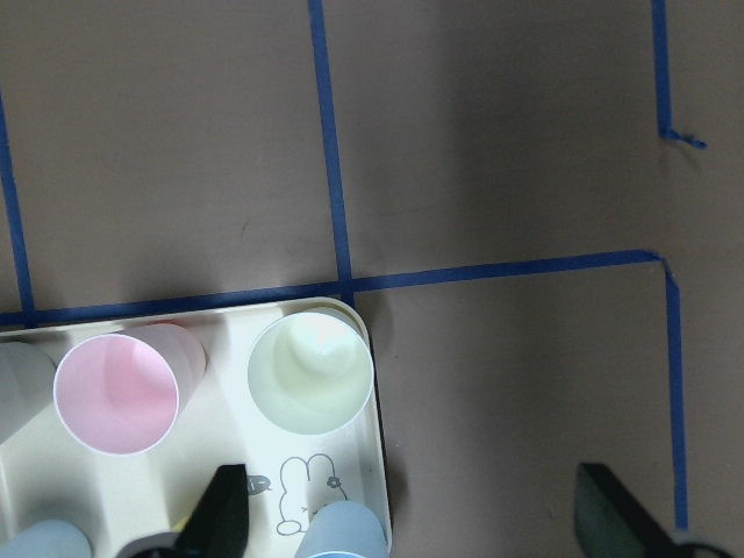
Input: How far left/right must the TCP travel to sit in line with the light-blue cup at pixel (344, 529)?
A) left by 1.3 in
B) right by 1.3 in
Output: A
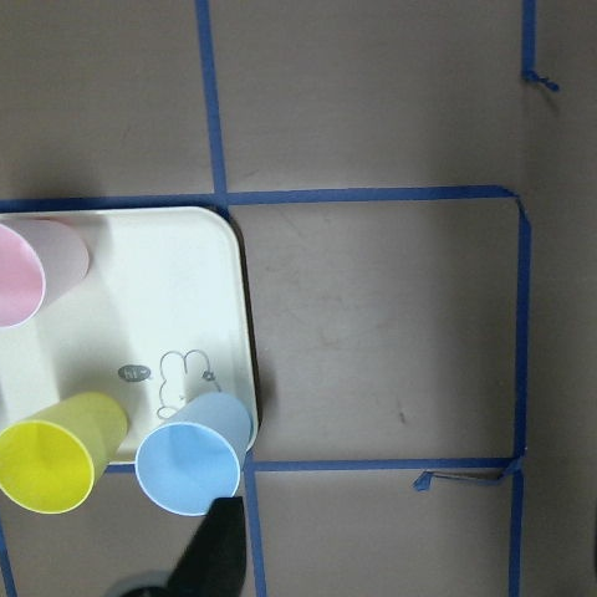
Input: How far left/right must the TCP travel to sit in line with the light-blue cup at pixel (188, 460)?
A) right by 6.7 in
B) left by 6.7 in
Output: B
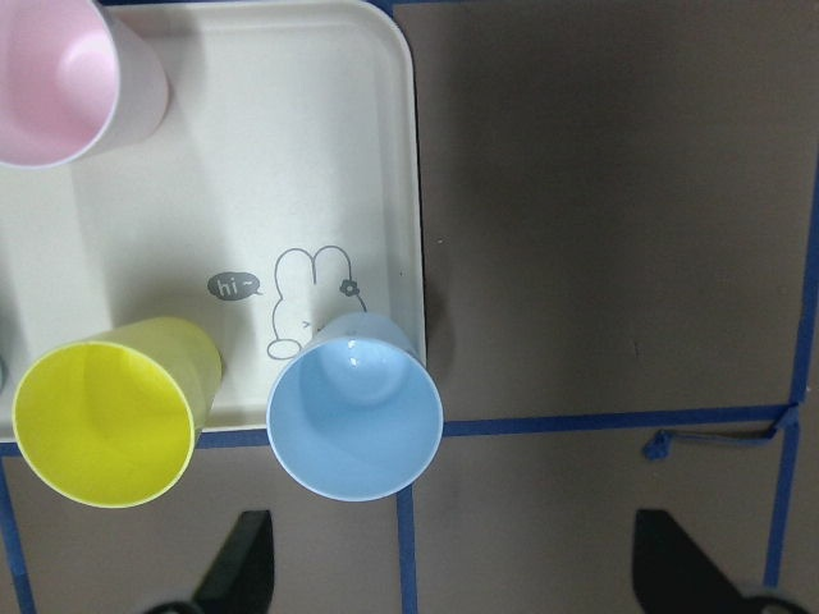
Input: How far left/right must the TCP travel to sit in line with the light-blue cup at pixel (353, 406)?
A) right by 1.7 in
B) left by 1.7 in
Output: B
